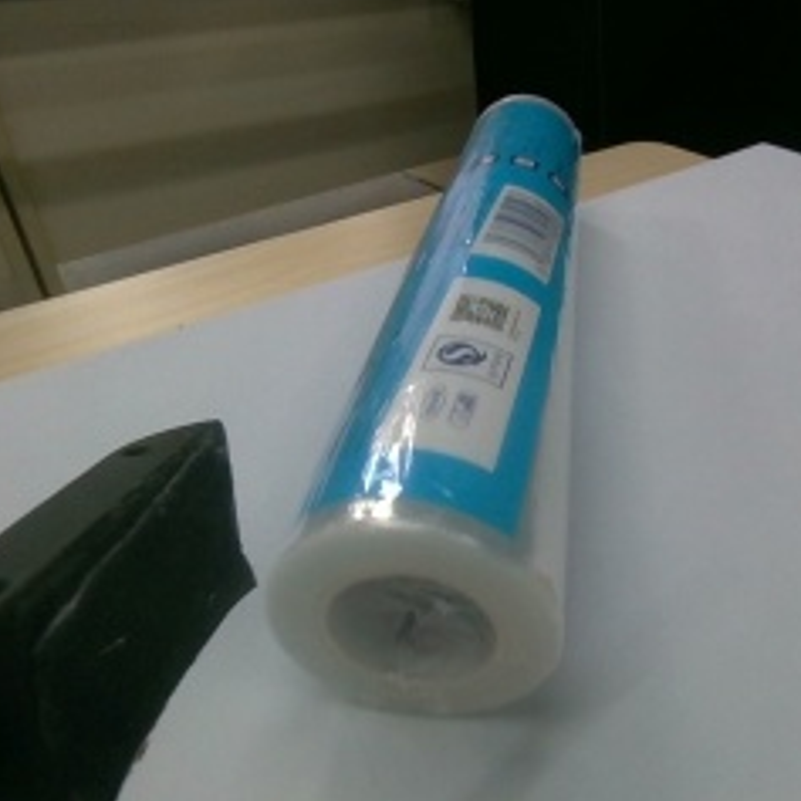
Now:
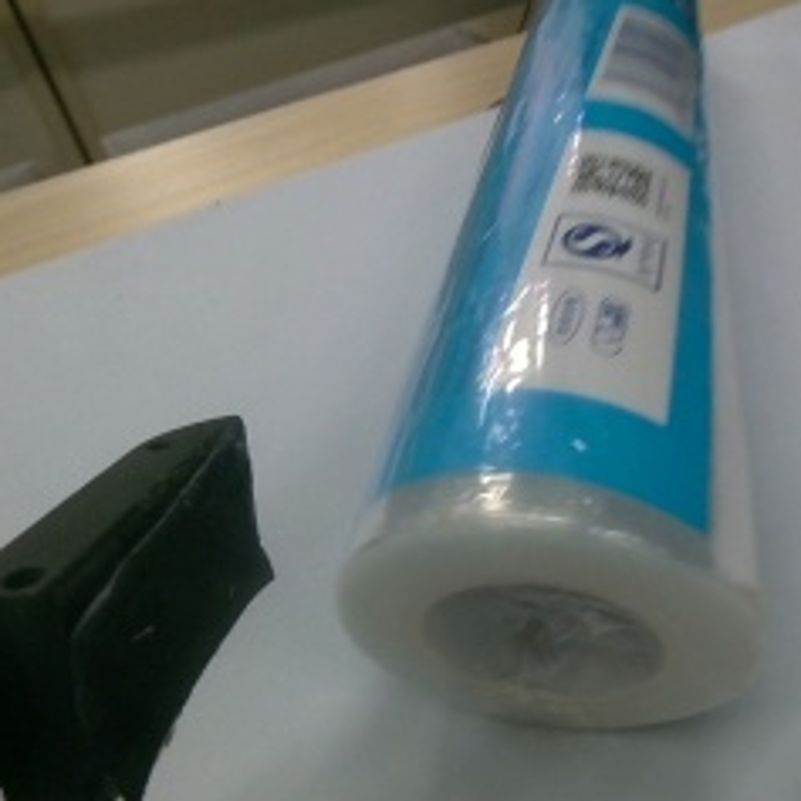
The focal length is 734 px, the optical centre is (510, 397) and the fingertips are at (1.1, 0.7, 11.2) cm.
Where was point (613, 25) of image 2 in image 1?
[497, 199]
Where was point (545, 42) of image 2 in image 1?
[450, 208]
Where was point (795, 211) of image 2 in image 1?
[649, 335]
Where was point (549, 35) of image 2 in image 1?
[453, 202]
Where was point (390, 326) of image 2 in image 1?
[322, 421]
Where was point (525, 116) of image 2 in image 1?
[426, 264]
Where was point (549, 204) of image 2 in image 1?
[432, 328]
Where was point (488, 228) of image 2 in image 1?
[390, 344]
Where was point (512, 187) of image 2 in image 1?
[411, 316]
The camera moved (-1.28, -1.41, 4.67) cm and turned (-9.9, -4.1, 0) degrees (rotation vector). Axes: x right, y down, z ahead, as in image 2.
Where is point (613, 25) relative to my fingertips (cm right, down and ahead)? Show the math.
Match in image 1: (497, 199)
Lens distortion: small
With the camera's turn undone = (497, 199) rotated by (9.9, 4.1, 0) degrees = (551, 54)
Shift in x = 551 - 613 = -62 px
Pixels from centre = 551 - 510 = 41 px
Depth = (focal length * move right - pixels from centre * move ahead) / shift = (734 * (-1.28) - 41 * 4.67) / (-62) = (-939.52 - 191.47) / (-62) = -1130.99 / (-62) = 18.2 cm
Right of the camera = (x - centre x) * depth / focal length = (613 - 510) * 18.2 / 734 = 2.6 cm
Down from the camera = (y - centre y) * depth / focal length = (25 - 397) * 18.2 / 734 = -9.2 cm
From the fingertips = (right, down, depth) - fingertips = (2.6, -9.2, 18.2) - (1.1, 0.7, 11.2) = (1.5, -9.9, 7.0) cm
Would the fingertips close on that exact spot? no
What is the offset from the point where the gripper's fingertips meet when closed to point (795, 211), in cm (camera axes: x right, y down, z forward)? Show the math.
Match in image 1: (649, 335)
Lens distortion: small
With the camera's turn undone = (649, 335) rotated by (9.9, 4.1, 0) degrees = (710, 202)
Shift in x = 710 - 795 = -85 px
Pixels from centre = 710 - 510 = 200 px
Depth = (focal length * move right - pixels from centre * move ahead) / shift = (734 * (-1.28) - 200 * 4.67) / (-85) = (-939.52 - 934) / (-85) = -1873.52 / (-85) = 22.0 cm
Right of the camera = (x - centre x) * depth / focal length = (795 - 510) * 22.0 / 734 = 8.5 cm
Down from the camera = (y - centre y) * depth / focal length = (211 - 397) * 22.0 / 734 = -5.6 cm
From the fingertips = (right, down, depth) - fingertips = (8.5, -5.6, 22.0) - (1.1, 0.7, 11.2) = (7.4, -6.3, 10.8) cm
Would the fingertips close on that exact spot? no
